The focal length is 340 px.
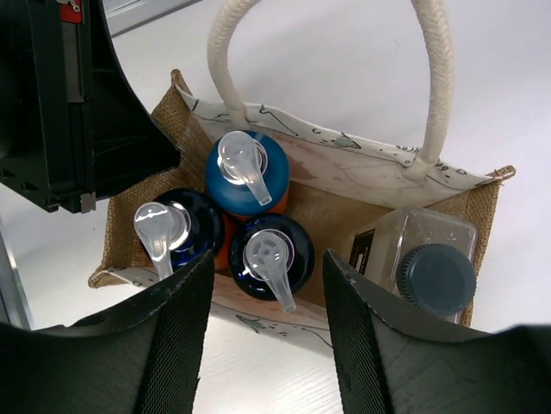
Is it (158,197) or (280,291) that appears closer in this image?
(280,291)

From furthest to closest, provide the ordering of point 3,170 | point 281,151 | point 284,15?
point 284,15, point 281,151, point 3,170

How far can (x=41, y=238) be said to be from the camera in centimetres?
35.3

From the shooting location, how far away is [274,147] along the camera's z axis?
21.2 centimetres

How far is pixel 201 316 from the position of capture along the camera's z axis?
123 mm

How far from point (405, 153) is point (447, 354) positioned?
170 mm

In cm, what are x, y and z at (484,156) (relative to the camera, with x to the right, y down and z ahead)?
(22.0, -5.6, 35.2)

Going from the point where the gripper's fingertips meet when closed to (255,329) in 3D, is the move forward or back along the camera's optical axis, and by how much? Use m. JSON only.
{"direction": "forward", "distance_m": 0.036}

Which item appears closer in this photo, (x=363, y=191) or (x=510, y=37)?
(x=363, y=191)

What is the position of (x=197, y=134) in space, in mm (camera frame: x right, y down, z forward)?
(-57, -54, 245)

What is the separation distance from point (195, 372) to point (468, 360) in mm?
97

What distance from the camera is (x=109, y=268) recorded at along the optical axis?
0.622 feet

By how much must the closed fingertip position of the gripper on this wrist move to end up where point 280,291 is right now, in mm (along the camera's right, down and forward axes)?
(6, 19, 15)

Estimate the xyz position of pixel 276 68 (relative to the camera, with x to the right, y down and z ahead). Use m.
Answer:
(0.001, -0.157, 0.374)

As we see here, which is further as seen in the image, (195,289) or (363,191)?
(363,191)

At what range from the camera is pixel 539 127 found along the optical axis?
13.92 inches

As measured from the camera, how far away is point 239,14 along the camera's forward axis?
129 mm

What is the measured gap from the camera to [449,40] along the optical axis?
130mm

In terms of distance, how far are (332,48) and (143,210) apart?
0.30 m

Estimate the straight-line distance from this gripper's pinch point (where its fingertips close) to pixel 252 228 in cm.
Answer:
5.1

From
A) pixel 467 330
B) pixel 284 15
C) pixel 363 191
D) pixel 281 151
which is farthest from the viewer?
pixel 284 15

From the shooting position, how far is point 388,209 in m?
0.34

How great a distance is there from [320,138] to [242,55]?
0.22 m

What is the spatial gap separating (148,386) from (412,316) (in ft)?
0.21

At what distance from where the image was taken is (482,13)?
1.223 feet

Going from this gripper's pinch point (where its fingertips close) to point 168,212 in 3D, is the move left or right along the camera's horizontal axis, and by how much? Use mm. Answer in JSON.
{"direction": "left", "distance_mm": 50}

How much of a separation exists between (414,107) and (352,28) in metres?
0.11
